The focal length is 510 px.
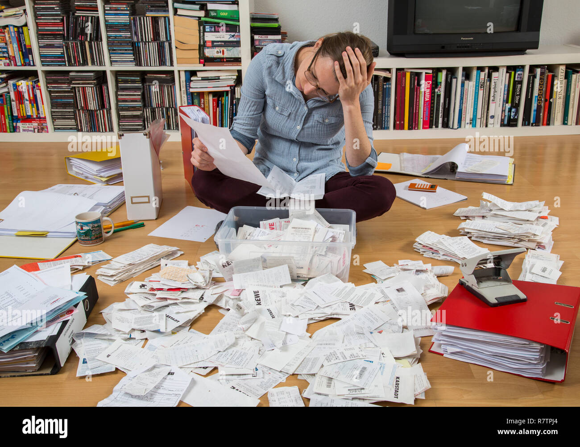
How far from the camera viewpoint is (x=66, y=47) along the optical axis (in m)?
2.85

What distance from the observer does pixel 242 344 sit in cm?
117

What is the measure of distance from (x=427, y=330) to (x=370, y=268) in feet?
1.10

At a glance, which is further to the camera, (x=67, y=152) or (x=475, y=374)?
(x=67, y=152)

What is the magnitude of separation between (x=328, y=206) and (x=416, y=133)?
5.21 feet

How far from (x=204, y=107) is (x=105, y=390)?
221 centimetres

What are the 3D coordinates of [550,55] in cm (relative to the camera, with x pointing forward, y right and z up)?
(287, 147, 94)

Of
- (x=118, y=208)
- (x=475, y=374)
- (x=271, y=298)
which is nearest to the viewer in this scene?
(x=475, y=374)

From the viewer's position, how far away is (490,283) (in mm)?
1209

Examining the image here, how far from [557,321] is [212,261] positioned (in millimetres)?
916

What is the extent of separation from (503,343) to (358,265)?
0.56 metres

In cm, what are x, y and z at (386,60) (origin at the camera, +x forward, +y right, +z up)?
(288, 54, 92)

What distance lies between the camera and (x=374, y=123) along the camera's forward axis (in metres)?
3.07

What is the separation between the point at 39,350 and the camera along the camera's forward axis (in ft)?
3.54

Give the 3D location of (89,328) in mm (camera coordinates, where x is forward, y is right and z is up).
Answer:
(1209, -476, -249)

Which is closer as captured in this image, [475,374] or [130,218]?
[475,374]

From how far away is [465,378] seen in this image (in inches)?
42.3

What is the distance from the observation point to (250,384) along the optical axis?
105 cm

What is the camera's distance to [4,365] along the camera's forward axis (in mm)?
1067

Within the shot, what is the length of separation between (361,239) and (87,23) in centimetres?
209

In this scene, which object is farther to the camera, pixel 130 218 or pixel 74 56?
pixel 74 56

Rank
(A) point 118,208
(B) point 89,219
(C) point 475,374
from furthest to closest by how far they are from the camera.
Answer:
(A) point 118,208 > (B) point 89,219 > (C) point 475,374

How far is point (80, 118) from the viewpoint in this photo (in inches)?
119
